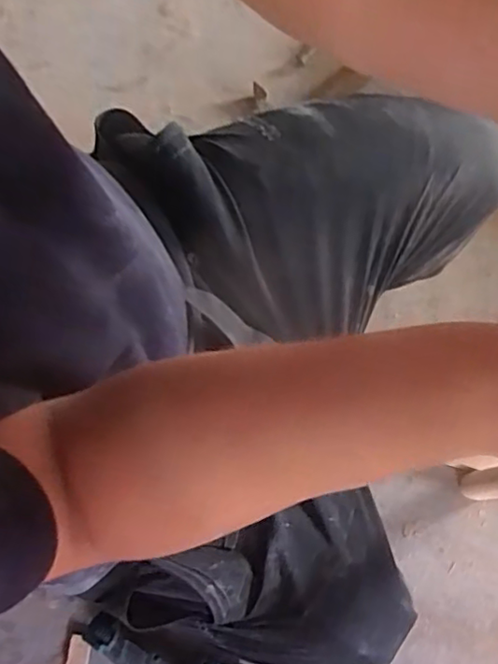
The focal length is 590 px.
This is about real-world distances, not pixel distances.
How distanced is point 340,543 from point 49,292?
0.34 m

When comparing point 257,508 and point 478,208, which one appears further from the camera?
point 478,208

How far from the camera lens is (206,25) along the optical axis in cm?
108.6

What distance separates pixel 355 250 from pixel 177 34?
0.67 metres

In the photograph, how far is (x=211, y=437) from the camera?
266mm

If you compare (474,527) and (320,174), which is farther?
(474,527)

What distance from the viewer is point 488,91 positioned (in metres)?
0.27

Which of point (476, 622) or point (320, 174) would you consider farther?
point (476, 622)

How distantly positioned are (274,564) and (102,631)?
320 millimetres

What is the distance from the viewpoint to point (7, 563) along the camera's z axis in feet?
0.89

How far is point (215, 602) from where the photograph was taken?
0.47 meters

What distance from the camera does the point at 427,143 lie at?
1.776 ft

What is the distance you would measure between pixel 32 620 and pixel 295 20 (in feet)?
2.41

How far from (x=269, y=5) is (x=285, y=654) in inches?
20.18

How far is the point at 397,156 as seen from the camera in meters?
0.54

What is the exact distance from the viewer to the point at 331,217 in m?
0.54

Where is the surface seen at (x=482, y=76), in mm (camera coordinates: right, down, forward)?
(98, -100, 262)

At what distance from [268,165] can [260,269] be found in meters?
0.08

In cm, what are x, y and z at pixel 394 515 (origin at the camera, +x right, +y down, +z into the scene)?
(19.5, 24.5, 74.2)

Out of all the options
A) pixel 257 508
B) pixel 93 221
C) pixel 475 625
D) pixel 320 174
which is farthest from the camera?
pixel 475 625

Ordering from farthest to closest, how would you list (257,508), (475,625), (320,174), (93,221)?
1. (475,625)
2. (320,174)
3. (93,221)
4. (257,508)

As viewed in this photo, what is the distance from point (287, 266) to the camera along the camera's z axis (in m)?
0.55

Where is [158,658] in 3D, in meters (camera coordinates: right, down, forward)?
(-0.110, 0.393, 0.671)
